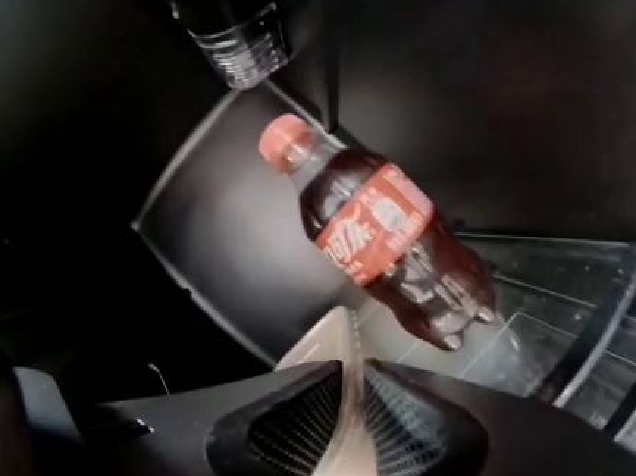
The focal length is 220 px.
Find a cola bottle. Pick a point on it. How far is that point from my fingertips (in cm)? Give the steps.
Where the fingertips would meet: at (337, 354), depth ≈ 10.7 cm
Cola bottle: at (365, 213), depth ≈ 10.2 cm
Forward = object depth - fingertip depth = 10.2 - 10.7 = -0.5 cm
Right of the fingertips ≈ 1.3 cm
Down from the fingertips ≈ -7.0 cm
Distance = √(forward² + right² + down²) = √((-0.5)² + 1.3² + (-7.0)²) = 7.1 cm
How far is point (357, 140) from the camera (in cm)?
24.8
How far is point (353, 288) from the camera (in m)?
0.294
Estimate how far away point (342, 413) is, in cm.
10.1
